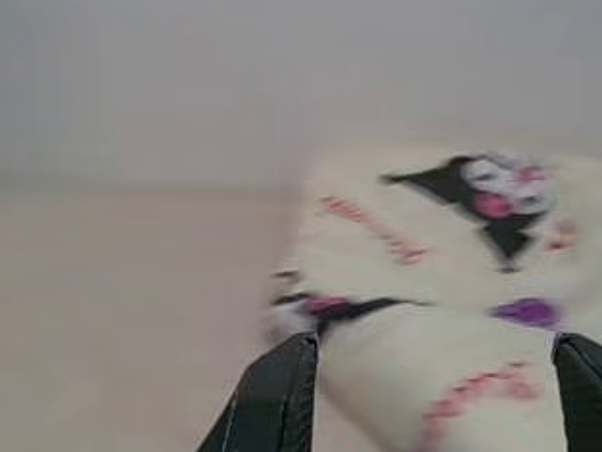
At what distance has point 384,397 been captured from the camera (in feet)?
2.21

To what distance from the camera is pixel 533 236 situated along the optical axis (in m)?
0.95

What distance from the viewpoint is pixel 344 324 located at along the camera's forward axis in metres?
0.72

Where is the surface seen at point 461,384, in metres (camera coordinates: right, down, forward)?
(0.131, 0.130, 0.621)

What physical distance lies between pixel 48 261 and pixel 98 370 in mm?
231

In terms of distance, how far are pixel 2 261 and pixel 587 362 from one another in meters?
0.97

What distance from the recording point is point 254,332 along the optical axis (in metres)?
0.86

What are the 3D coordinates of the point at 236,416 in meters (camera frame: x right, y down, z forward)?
(-0.007, 0.021, 0.086)

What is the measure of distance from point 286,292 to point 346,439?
0.636 feet

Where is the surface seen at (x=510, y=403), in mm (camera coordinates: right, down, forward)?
(166, 140, 594)

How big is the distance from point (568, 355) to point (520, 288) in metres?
0.79

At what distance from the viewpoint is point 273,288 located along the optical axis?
3.071 feet

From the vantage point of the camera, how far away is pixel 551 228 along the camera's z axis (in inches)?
37.89

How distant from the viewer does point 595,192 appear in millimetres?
1027

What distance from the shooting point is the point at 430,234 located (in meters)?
0.95

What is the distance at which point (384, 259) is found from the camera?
89.5cm
